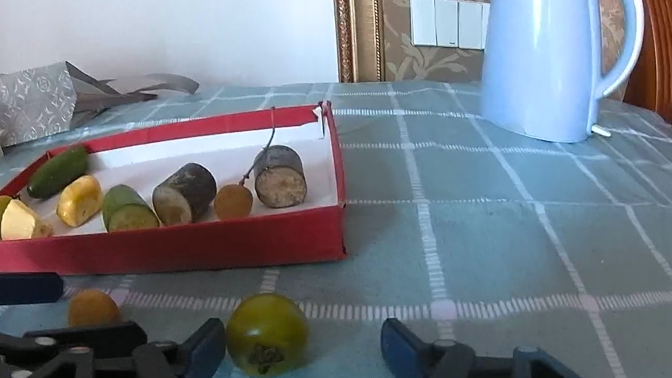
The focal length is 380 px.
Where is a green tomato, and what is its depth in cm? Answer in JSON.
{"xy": [266, 334], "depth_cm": 14.0}
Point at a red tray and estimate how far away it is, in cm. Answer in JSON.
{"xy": [306, 233], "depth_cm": 20.1}
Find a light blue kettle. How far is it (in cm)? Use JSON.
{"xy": [542, 82], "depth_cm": 33.1}
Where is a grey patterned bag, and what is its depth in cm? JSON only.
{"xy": [33, 103], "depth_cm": 50.3}
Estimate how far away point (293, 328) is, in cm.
14.4
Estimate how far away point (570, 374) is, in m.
0.066
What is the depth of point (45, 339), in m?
0.108
